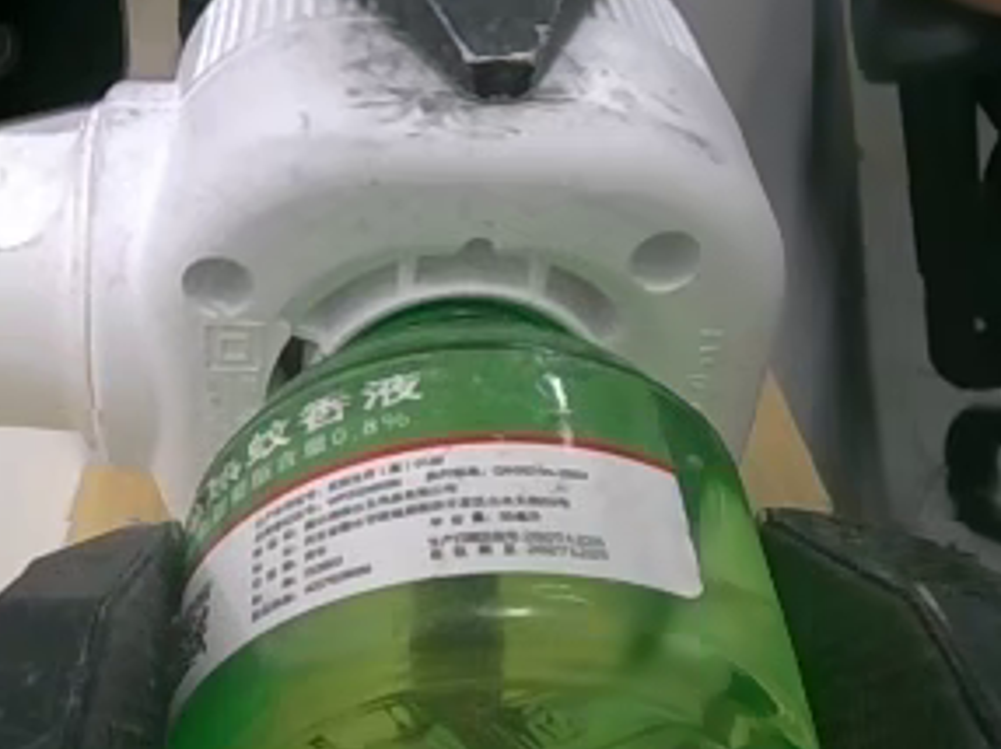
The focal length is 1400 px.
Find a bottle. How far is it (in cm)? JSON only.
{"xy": [491, 736], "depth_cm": 8.8}
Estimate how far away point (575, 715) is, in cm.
8.6
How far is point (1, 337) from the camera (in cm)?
11.6
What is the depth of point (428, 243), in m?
0.104
